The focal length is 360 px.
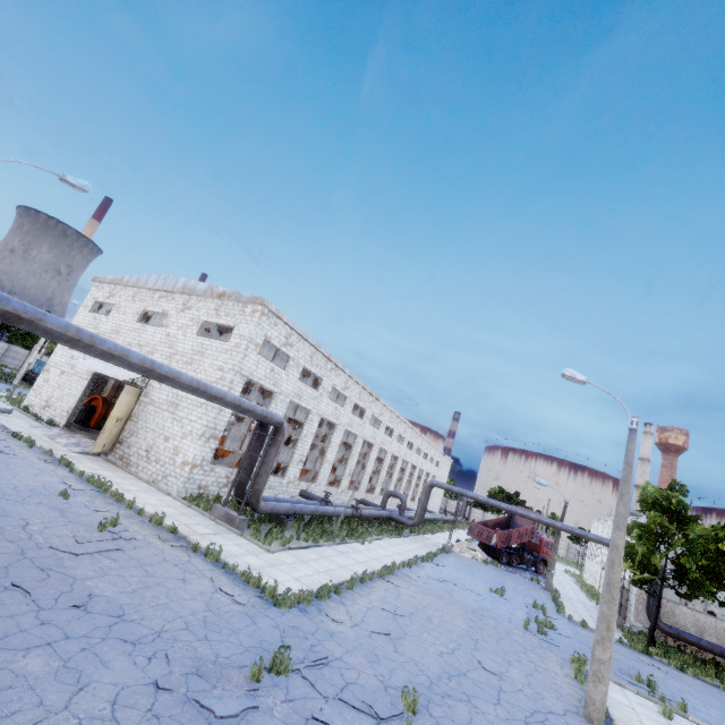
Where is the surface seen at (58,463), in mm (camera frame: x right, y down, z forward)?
(-13700, 4567, 16328)

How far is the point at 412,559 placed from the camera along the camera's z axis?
22.2 m

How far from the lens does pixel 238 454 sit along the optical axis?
26344mm

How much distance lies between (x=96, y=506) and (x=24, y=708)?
31.3ft

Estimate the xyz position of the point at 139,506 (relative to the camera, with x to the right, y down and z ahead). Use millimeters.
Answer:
(-8741, 5672, 14234)

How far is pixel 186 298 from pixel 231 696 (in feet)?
73.8

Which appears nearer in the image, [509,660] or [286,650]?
[286,650]

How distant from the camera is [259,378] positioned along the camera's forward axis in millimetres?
21844

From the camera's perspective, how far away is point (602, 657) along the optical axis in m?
10.4

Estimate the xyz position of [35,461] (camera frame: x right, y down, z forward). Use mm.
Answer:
(-14221, 4313, 15773)

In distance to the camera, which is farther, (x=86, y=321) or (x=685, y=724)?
(x=86, y=321)

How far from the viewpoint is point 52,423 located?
24.1 metres

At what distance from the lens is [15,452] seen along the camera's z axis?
1603 cm

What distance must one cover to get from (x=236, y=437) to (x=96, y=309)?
2211cm

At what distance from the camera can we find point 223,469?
2059 centimetres

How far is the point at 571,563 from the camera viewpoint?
223 feet

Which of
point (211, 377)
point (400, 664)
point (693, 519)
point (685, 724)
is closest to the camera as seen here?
point (400, 664)

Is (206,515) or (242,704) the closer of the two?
(242,704)

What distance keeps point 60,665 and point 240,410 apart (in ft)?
31.6

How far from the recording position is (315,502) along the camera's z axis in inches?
931

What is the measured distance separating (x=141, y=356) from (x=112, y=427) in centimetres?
1242

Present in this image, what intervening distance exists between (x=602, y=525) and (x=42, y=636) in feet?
172

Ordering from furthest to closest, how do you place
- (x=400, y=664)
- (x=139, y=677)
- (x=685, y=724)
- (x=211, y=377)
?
(x=211, y=377) > (x=685, y=724) > (x=400, y=664) > (x=139, y=677)
